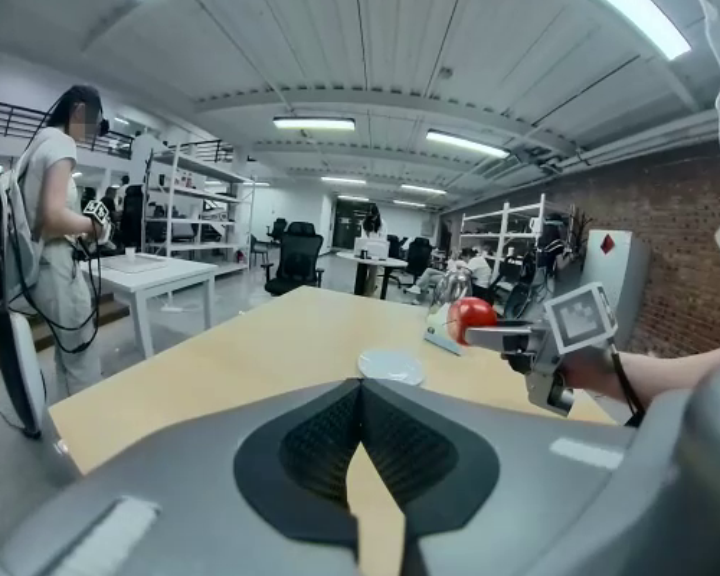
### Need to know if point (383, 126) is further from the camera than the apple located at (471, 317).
yes

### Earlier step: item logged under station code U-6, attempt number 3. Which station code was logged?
The station code logged was U-6.

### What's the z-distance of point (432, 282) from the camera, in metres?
Roughly 3.52 meters.

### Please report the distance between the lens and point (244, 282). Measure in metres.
Point (244, 282) sits about 3.54 meters away.

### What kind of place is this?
A large open office or workshop

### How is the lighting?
Bright, from overhead ceiling lights

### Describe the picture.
A hand-held gripper holds a red, round fruit over a light wooden table with a white plate, in a large room with shelves, chairs and several people.

